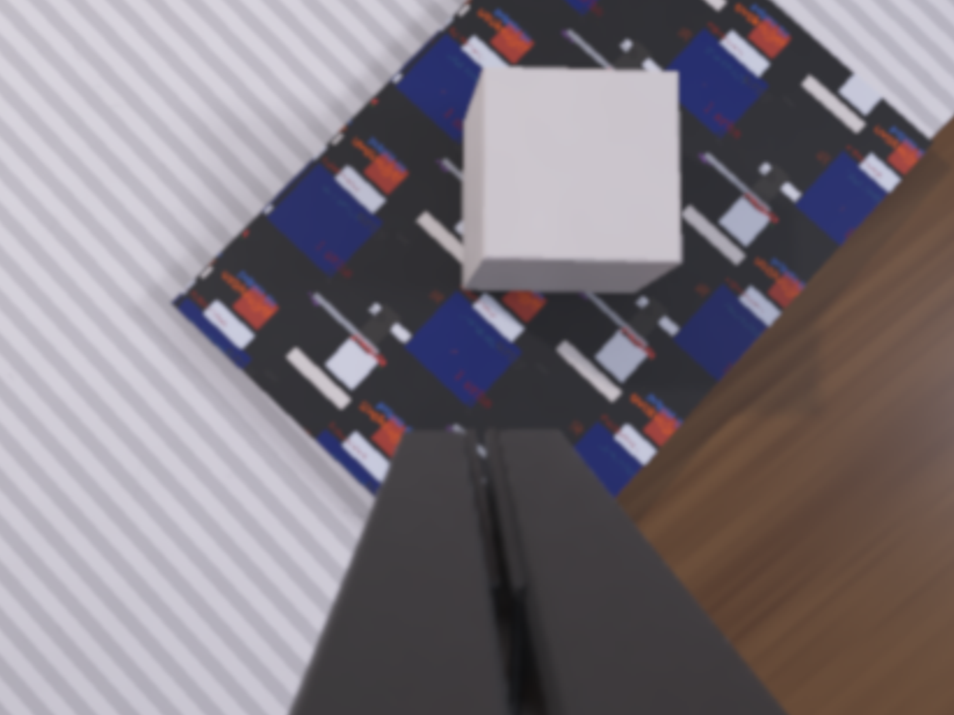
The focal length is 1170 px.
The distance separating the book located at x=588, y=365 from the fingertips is 0.199 metres.
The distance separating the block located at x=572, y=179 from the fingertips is 0.165 metres.
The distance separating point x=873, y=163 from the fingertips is 0.247 metres.
